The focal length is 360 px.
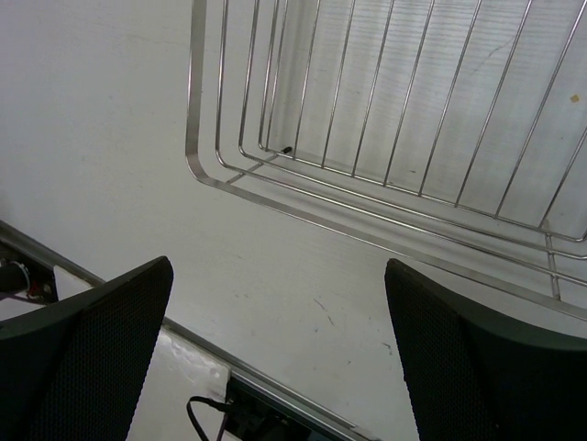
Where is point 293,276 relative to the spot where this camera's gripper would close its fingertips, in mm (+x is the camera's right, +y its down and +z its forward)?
(6, 41, 266)

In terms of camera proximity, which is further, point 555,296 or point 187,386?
point 187,386

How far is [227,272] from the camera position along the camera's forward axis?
465mm

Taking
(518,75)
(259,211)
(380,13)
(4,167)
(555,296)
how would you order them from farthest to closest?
(4,167), (259,211), (380,13), (518,75), (555,296)

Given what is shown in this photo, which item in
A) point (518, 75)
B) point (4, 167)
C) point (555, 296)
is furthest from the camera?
point (4, 167)

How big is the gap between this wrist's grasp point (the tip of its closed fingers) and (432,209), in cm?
21.8

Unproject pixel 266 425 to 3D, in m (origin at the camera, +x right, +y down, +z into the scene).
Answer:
(-0.036, 0.265, 0.474)

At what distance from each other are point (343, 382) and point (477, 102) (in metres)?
0.331

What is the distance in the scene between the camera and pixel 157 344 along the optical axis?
22.70 inches

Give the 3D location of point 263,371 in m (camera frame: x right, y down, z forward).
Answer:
(-0.041, 0.198, 0.488)

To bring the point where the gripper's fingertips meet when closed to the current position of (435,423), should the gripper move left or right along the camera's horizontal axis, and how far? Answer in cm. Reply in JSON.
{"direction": "right", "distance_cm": 4.5}

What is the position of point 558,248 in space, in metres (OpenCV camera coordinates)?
(0.212, 0.018, 0.284)

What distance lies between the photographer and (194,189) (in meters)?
0.451

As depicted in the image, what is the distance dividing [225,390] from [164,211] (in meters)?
0.274

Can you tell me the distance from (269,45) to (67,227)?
491 mm

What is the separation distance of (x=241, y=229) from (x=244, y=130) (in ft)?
0.382

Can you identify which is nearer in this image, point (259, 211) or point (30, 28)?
point (259, 211)

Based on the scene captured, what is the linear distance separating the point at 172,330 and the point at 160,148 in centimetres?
28.1

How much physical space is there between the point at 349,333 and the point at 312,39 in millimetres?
305

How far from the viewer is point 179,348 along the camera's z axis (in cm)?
55.3

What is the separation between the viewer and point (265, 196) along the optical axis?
0.402m

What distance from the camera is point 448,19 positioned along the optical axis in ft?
0.904

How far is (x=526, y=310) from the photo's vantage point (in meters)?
0.308

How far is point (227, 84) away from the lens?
385 millimetres

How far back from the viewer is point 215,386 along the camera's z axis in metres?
0.534

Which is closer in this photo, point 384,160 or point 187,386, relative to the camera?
point 384,160

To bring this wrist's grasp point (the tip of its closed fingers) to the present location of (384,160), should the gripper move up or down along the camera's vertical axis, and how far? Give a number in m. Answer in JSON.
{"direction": "up", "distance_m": 0.077}
